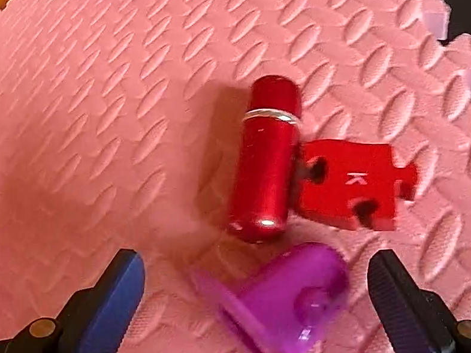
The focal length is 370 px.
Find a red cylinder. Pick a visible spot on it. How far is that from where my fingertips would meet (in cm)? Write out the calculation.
Where the fingertips would meet: at (259, 254), depth ~ 12.9 cm
Red cylinder: at (266, 151), depth ~ 14.5 cm
Ahead = object depth - fingertip depth = 14.5 - 12.9 = 1.6 cm
Right of the fingertips ~ 0.3 cm
Down from the fingertips ~ -3.7 cm
Distance = sqrt(ahead**2 + right**2 + down**2) = sqrt(1.6**2 + 0.3**2 + (-3.7)**2) = 4.0 cm
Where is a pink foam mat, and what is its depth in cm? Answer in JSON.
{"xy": [120, 70], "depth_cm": 23.9}
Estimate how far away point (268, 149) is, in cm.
14.5
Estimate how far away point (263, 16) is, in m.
0.218
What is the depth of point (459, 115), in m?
0.149
